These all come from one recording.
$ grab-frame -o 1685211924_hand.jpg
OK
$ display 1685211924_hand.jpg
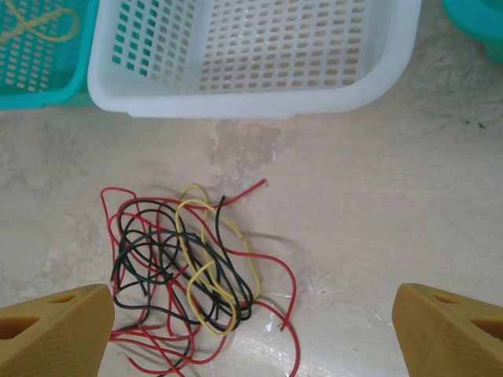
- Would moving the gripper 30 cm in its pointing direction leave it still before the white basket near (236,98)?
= no
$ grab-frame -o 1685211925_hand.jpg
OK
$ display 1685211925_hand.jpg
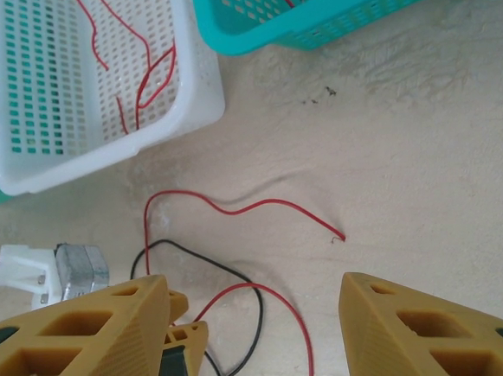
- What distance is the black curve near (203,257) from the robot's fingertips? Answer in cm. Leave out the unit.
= 25.2
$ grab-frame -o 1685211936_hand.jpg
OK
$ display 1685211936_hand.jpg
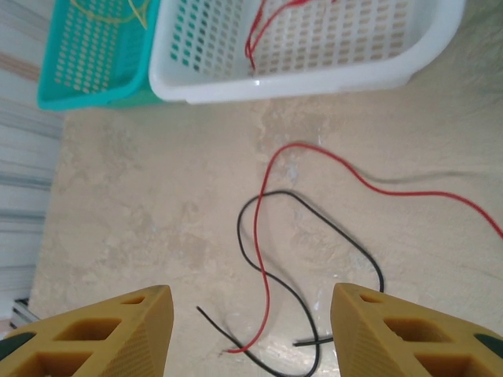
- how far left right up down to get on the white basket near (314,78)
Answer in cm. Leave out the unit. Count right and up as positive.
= 4.1, 4.4
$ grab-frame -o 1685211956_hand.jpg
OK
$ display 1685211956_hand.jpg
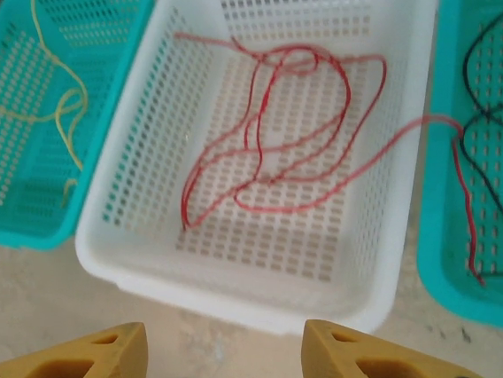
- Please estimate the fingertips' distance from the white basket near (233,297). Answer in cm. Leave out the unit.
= 16.6
